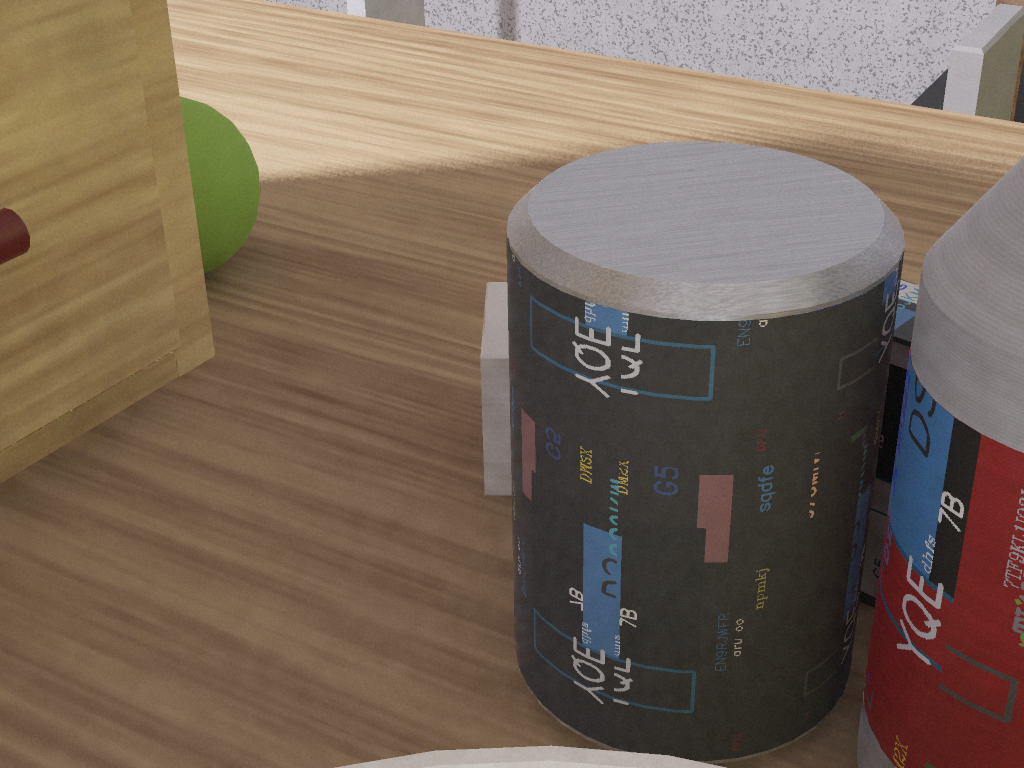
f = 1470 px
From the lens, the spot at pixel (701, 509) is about 0.265 m away.
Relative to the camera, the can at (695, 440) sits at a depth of 0.257 m.
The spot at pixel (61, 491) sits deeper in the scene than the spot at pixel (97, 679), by 0.065 m.
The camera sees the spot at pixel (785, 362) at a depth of 0.251 m.
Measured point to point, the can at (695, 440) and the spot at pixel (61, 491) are 0.204 m apart.
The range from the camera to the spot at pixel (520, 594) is 0.308 m.
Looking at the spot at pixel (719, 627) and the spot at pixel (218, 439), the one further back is the spot at pixel (218, 439).
